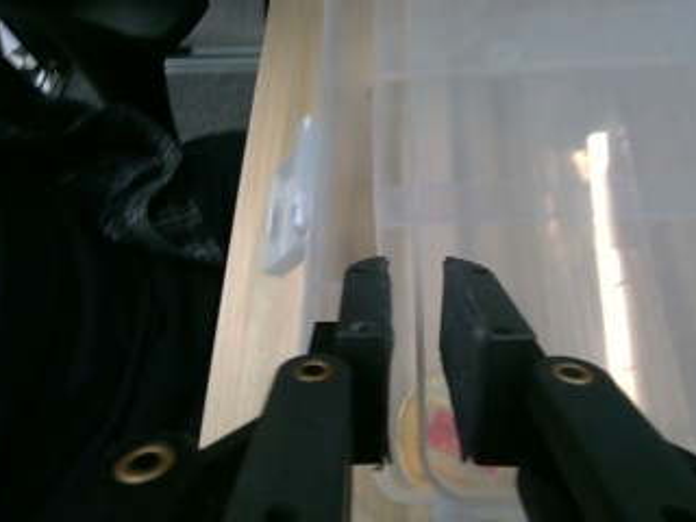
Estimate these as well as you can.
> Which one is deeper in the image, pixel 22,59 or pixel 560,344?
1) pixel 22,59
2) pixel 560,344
1) pixel 22,59
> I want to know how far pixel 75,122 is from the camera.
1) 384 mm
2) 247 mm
1) 384 mm
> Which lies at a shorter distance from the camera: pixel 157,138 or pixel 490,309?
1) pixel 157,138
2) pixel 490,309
2) pixel 490,309
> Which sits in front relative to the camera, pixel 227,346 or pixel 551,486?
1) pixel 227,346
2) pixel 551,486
2) pixel 551,486
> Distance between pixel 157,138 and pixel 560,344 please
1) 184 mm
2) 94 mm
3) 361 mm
3) 361 mm
